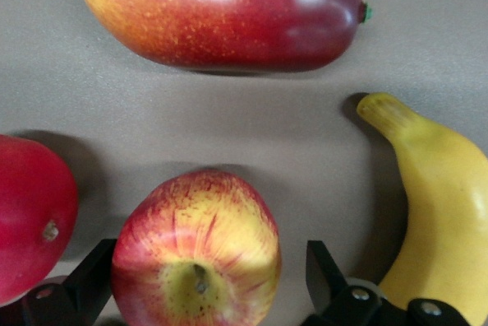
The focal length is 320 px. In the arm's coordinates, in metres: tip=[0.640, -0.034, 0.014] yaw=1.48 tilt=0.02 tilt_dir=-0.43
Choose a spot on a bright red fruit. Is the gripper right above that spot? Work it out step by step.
Bright red fruit: at (11, 216)
Where the gripper would land: (212, 258)
Offset right in the image ≈ -0.074 m
Offset up in the image ≈ 0.037 m
Image right, in the arm's axes = (cos(yaw), sin(yaw)) = (cos(1.48), sin(1.48)) = (0.091, 0.996)
Image up, in the arm's axes = (-sin(yaw), cos(yaw)) = (-0.996, 0.091)
Move = offset right * image right + offset up * image up = -0.074 * (0.091, 0.996) + 0.037 * (-0.996, 0.091) = (-0.044, -0.070) m
Goal = tip + move = (0.640, -0.034) + (-0.044, -0.070) = (0.596, -0.104) m
Length of the move = sqrt((-0.044)^2 + (-0.070)^2) = 0.083 m
Lined up (within 0.02 m)? 0.083 >= 0.02, so no
